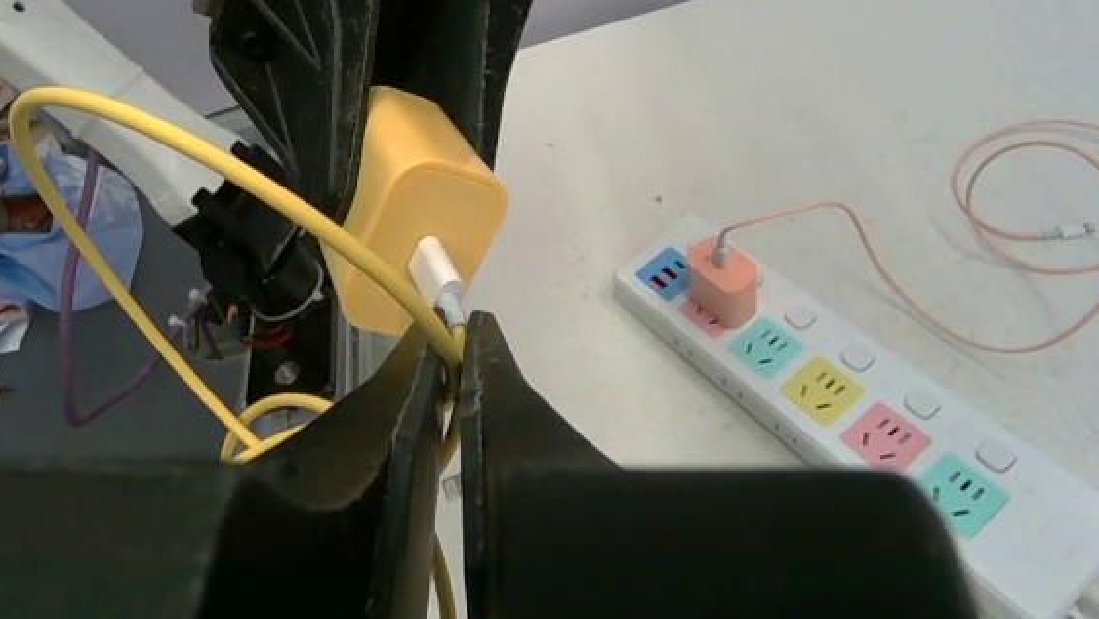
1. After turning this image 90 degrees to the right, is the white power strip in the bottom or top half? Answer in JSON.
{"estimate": "bottom"}
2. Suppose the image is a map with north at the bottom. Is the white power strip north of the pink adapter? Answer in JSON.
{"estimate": "yes"}
